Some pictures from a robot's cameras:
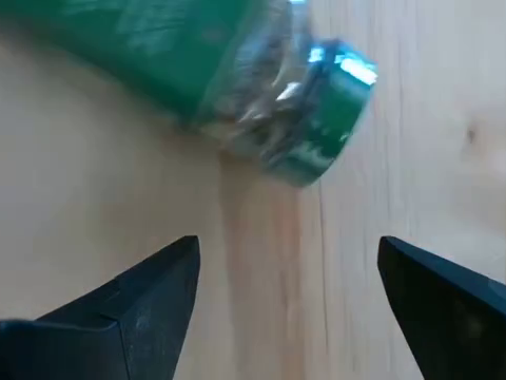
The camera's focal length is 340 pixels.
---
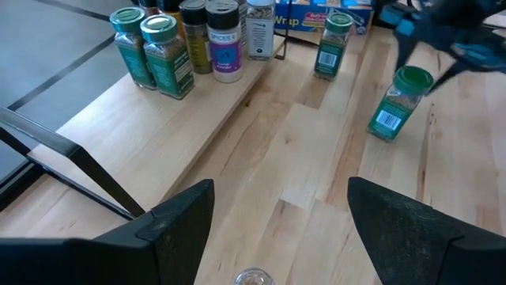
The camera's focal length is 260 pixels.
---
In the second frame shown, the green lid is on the left.
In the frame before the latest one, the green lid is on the right.
